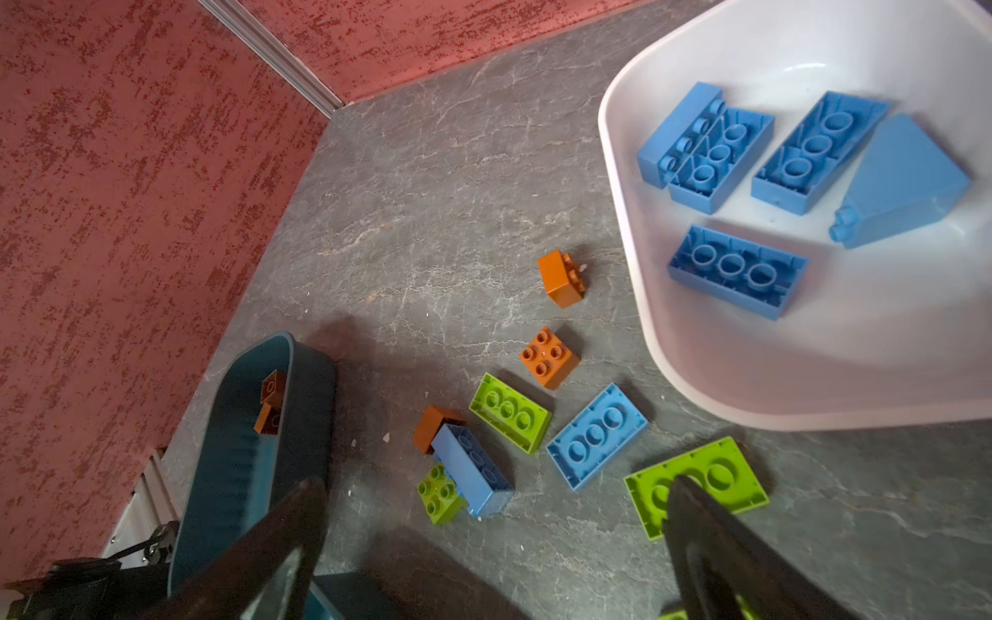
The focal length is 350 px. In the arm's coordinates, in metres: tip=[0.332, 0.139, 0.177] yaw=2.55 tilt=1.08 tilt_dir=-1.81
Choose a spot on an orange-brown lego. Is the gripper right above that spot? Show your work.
Orange-brown lego: pixel (549, 358)
Spot straight below the gripper: (629, 502)
Error right in the image ~ -0.034 m
Error up in the image ~ 0.088 m
Image right, in the arm's axes = (cos(yaw), sin(yaw)) = (cos(2.55), sin(2.55)) = (-0.830, 0.558)
Image up, in the arm's axes = (-sin(yaw), cos(yaw)) = (-0.558, -0.830)
Move = error right * image right + error up * image up = -0.034 * (-0.830, 0.558) + 0.088 * (-0.558, -0.830) = (-0.021, -0.092) m
New position = tip + move = (0.332, 0.139) + (-0.021, -0.092) = (0.311, 0.047) m
Length of the move = sqrt((-0.021)**2 + (-0.092)**2) = 0.094 m
Lined up (within 0.02 m)? 0.094 >= 0.02, so no
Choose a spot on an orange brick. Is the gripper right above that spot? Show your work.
Orange brick: pixel (439, 416)
Spot straight below the gripper: (629, 502)
Error right in the image ~ -0.128 m
Error up in the image ~ 0.058 m
Image right, in the arm's axes = (cos(yaw), sin(yaw)) = (cos(2.55), sin(2.55)) = (-0.830, 0.558)
Image up, in the arm's axes = (-sin(yaw), cos(yaw)) = (-0.558, -0.830)
Move = error right * image right + error up * image up = -0.128 * (-0.830, 0.558) + 0.058 * (-0.558, -0.830) = (0.074, -0.120) m
New position = tip + move = (0.332, 0.139) + (0.074, -0.120) = (0.406, 0.019) m
Length of the move = sqrt(0.074**2 + (-0.120)**2) = 0.141 m
Lined up (within 0.02 m)? 0.141 >= 0.02, so no
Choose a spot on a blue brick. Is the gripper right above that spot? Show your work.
Blue brick: pixel (611, 420)
Spot straight below the gripper: (629, 502)
Error right in the image ~ 0.000 m
Error up in the image ~ 0.045 m
Image right, in the arm's axes = (cos(yaw), sin(yaw)) = (cos(2.55), sin(2.55)) = (-0.830, 0.558)
Image up, in the arm's axes = (-sin(yaw), cos(yaw)) = (-0.558, -0.830)
Move = error right * image right + error up * image up = 0.000 * (-0.830, 0.558) + 0.045 * (-0.558, -0.830) = (-0.025, -0.037) m
New position = tip + move = (0.332, 0.139) + (-0.025, -0.037) = (0.307, 0.102) m
Length of the move = sqrt((-0.025)**2 + (-0.037)**2) = 0.045 m
Lined up (within 0.02 m)? 0.045 >= 0.02, so no
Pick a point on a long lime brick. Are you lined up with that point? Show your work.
Long lime brick: pixel (501, 405)
Spot straight below the gripper: (629, 502)
Error right in the image ~ -0.081 m
Error up in the image ~ 0.063 m
Image right, in the arm's axes = (cos(yaw), sin(yaw)) = (cos(2.55), sin(2.55)) = (-0.830, 0.558)
Image up, in the arm's axes = (-sin(yaw), cos(yaw)) = (-0.558, -0.830)
Move = error right * image right + error up * image up = -0.081 * (-0.830, 0.558) + 0.063 * (-0.558, -0.830) = (0.032, -0.097) m
New position = tip + move = (0.332, 0.139) + (0.032, -0.097) = (0.364, 0.042) m
Length of the move = sqrt(0.032**2 + (-0.097)**2) = 0.102 m
Lined up (within 0.02 m)? 0.102 >= 0.02, so no
